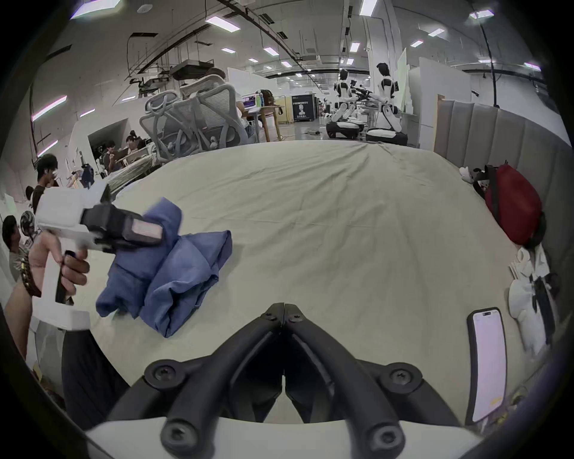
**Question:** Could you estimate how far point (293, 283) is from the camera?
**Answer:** 21.0 centimetres

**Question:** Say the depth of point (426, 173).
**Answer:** 45.1 centimetres

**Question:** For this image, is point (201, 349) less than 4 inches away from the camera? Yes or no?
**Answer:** No

